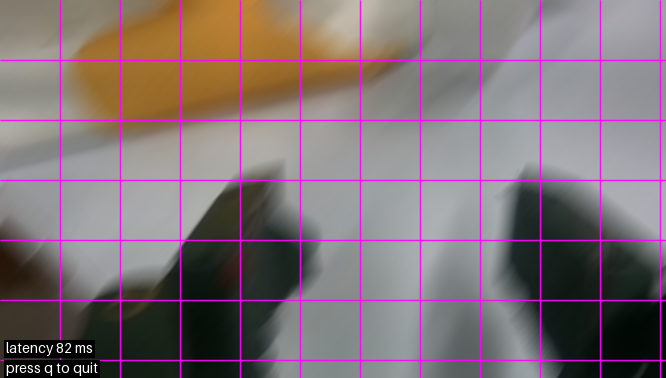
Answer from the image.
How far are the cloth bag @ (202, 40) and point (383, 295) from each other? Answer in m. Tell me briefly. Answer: About 0.085 m.
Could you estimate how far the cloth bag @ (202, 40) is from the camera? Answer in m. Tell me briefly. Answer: Close to 0.135 m.
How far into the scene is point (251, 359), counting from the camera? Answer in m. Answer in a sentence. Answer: Its depth is about 0.075 m.
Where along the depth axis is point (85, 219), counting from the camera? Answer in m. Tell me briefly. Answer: Roughly 0.136 m from the viewpoint.
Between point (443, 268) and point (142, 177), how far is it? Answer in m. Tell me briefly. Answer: Estimated: 0.091 m.
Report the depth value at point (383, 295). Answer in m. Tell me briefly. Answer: 0.121 m from the camera.
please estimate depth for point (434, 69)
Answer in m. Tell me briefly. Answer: 0.170 m or so.
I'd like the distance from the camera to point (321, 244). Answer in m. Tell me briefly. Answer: Roughly 0.130 m.
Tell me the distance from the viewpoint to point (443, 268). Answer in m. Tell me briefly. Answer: Depth: 0.125 m.
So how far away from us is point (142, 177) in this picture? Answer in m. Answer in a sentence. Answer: That's 0.144 m.
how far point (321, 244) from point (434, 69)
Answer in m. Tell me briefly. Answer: 0.080 m or so.
